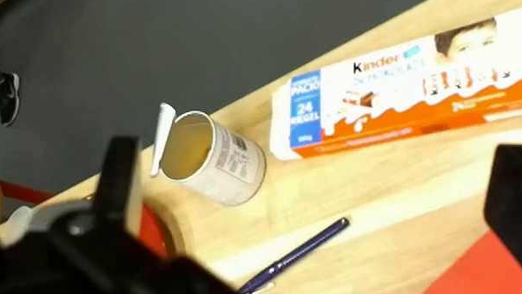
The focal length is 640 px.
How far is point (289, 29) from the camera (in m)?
2.375
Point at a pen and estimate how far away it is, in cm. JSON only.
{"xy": [294, 257], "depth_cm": 62.8}
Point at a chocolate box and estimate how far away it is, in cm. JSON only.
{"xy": [417, 88], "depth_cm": 58.6}
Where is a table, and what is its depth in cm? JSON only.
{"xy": [391, 250], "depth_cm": 57.0}
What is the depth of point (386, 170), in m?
0.606
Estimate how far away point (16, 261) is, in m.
0.110
